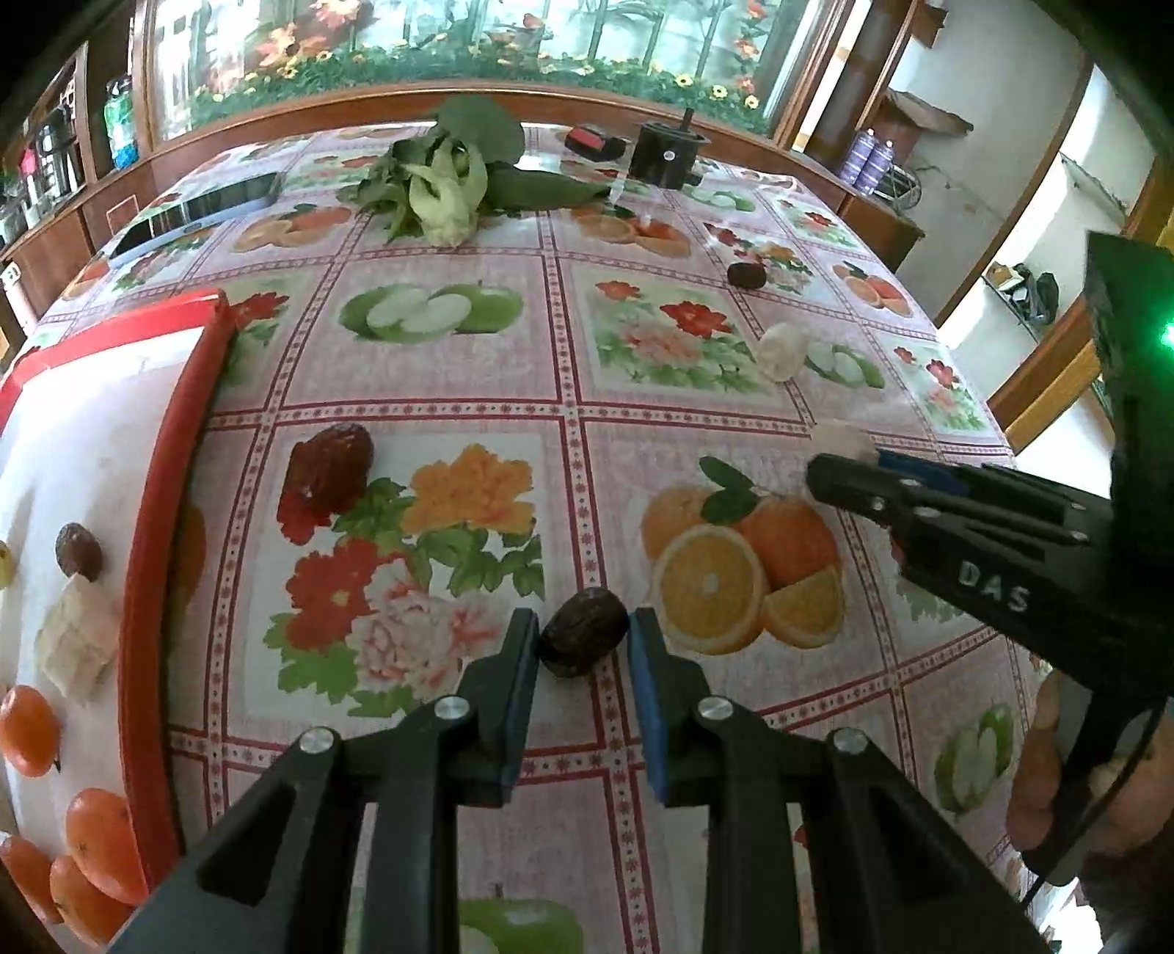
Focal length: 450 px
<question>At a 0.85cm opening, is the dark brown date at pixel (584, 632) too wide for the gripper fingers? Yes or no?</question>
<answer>Yes.</answer>
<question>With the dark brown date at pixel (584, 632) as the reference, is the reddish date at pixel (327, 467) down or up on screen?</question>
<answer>up</answer>
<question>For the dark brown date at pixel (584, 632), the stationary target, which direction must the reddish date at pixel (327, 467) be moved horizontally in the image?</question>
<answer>right</answer>
